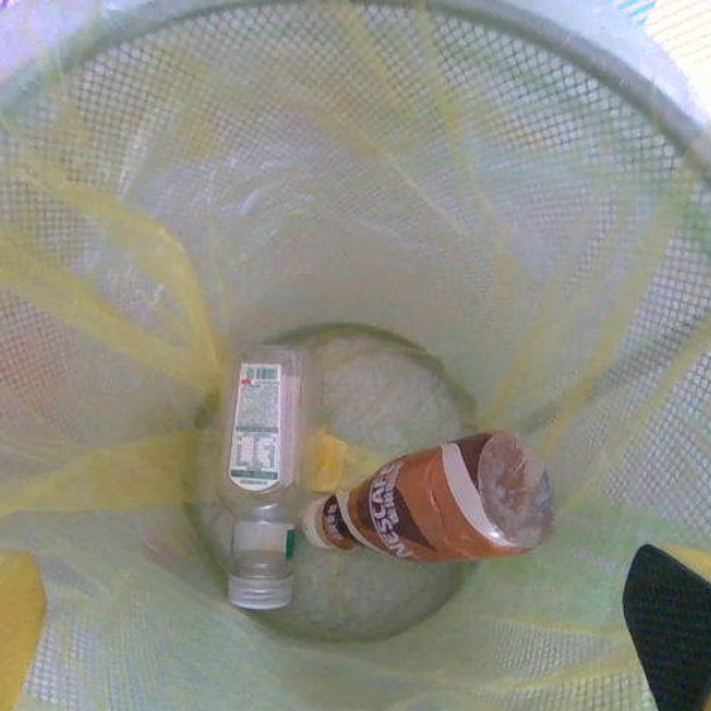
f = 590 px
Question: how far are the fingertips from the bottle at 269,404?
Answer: 27.3 cm

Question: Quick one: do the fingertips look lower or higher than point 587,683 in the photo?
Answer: higher

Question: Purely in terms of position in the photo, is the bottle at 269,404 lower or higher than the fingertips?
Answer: higher

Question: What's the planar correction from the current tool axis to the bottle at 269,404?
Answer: left: 3.7 cm, then down: 11.4 cm

